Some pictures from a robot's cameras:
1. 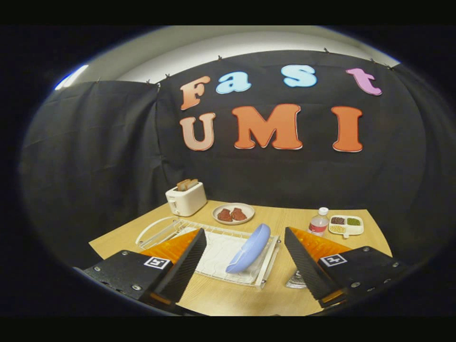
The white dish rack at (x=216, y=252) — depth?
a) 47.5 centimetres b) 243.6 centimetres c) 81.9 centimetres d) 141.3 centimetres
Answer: a
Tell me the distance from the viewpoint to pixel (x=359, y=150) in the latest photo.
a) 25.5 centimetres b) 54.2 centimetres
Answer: b
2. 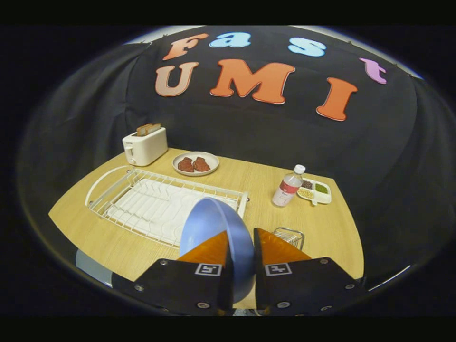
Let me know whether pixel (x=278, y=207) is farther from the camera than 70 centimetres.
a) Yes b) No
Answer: b
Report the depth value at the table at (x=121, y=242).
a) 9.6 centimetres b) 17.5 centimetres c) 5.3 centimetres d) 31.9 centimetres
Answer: d
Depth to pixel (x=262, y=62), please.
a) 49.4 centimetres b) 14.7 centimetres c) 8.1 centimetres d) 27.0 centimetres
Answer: a
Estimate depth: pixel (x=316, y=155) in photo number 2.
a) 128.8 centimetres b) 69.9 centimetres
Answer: b
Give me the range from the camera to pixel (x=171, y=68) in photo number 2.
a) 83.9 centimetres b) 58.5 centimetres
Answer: b
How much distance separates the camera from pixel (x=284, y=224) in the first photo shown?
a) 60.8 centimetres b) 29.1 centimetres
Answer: a
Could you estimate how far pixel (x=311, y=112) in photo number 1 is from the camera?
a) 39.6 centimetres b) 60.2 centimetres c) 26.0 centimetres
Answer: b
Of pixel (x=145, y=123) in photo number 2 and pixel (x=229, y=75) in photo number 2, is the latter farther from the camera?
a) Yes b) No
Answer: b
